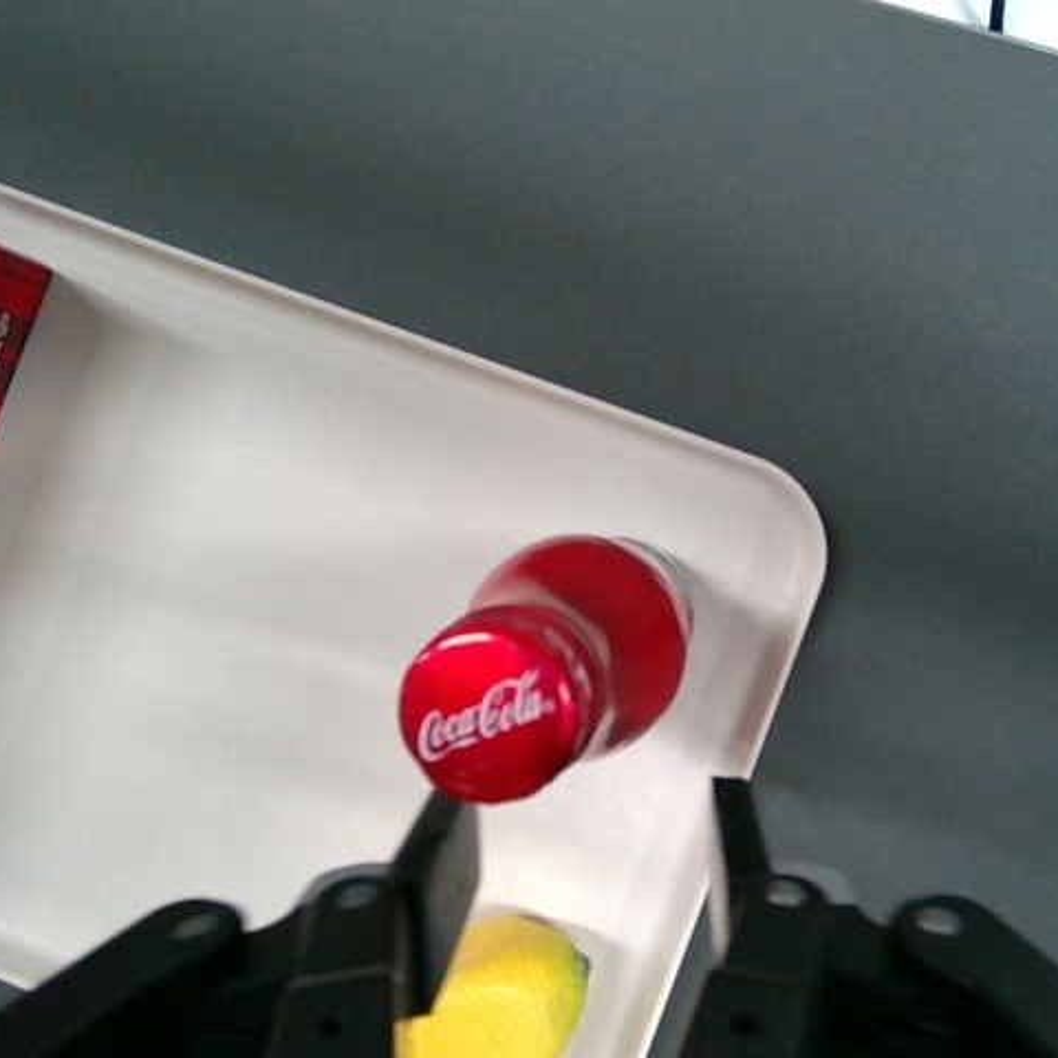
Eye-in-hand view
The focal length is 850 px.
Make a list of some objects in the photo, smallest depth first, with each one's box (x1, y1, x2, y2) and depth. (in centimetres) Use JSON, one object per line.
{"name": "red Coca-Cola bottle", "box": [399, 536, 692, 802], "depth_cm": 12.3}
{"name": "yellow lemon", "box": [395, 915, 591, 1058], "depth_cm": 26.2}

